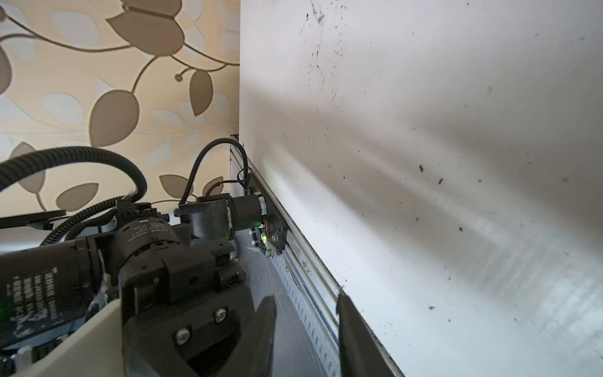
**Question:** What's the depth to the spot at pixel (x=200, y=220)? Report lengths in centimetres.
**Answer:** 37.2 centimetres or so.

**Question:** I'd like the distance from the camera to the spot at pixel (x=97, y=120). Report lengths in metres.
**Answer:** That's 0.512 metres.

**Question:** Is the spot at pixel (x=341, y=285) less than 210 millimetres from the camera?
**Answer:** no

